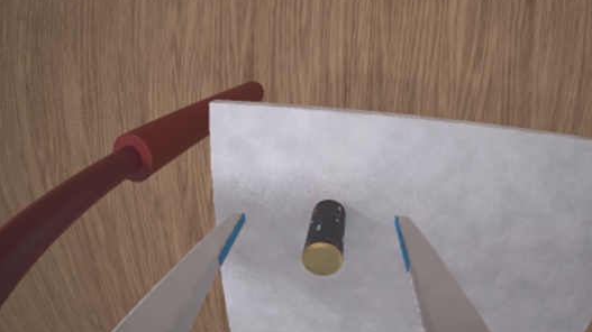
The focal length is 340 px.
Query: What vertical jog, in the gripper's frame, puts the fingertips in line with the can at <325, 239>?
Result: 16.5 centimeters down
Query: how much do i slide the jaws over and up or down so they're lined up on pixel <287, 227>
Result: 8.6 centimeters to the left, 22.0 centimeters down
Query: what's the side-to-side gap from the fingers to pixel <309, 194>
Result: 4.5 centimeters to the left
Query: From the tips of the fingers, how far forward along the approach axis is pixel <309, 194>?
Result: approximately 37.1 centimeters
